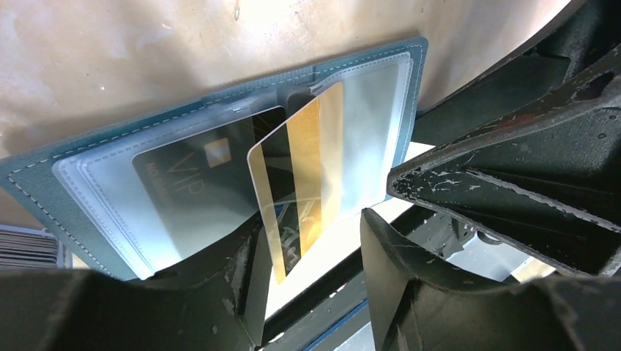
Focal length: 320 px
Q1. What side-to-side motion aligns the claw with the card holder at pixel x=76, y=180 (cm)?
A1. left 7.4

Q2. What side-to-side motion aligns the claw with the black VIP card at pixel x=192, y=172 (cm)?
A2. left 4.4

